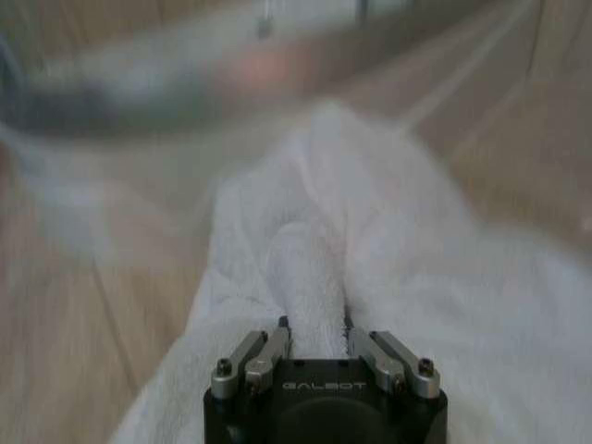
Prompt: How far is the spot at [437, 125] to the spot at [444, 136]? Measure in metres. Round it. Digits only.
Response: 0.03

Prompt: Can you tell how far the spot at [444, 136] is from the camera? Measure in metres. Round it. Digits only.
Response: 0.54

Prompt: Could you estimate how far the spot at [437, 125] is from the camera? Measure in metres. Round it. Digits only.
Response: 0.52

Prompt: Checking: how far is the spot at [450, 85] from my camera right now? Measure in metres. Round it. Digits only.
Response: 0.52

